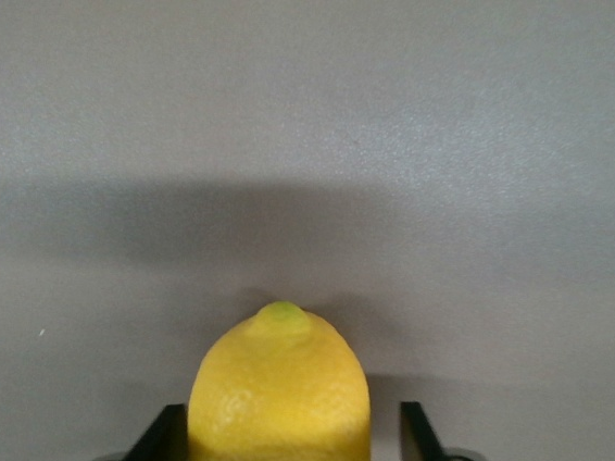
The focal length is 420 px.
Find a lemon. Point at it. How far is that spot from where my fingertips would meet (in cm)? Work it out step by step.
Where the fingertips would meet: pixel (293, 415), depth ≈ 16.4 cm
Lemon: pixel (278, 407), depth ≈ 12.2 cm
Forward = object depth − fingertip depth = 12.2 − 16.4 = -4.2 cm
Right of the fingertips ≈ -0.2 cm
Down from the fingertips ≈ -1.8 cm
Straight-line distance = √(forward² + right² + down²) = √((-4.2)² + (-0.2)² + (-1.8)²) = 4.6 cm
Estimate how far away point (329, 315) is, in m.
0.163
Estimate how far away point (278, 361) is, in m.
0.130
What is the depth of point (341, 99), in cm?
14.7
